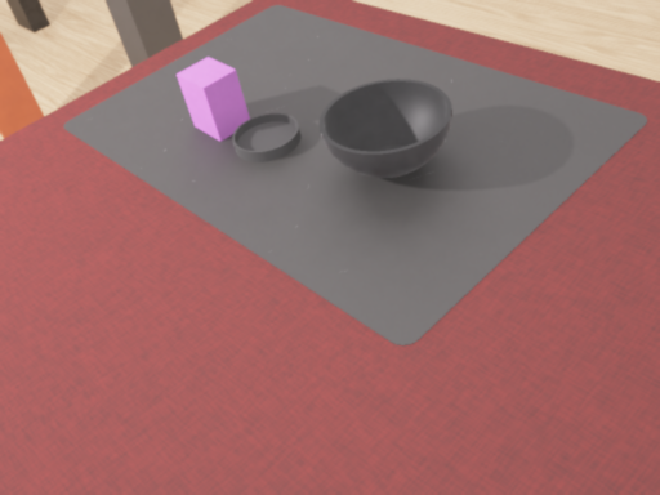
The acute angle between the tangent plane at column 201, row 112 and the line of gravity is 0°.
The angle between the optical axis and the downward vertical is 48°.
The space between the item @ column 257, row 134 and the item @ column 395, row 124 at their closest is 2.4 in.
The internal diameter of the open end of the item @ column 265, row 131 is 3.0 in.
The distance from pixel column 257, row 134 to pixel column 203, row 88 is 3.3 in.
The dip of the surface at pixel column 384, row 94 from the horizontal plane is 76°.
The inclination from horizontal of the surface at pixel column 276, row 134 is 0°.
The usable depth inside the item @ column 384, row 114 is 2.3 in.
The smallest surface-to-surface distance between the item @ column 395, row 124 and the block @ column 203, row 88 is 5.5 in.
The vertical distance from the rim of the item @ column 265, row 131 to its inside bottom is 0.4 in.
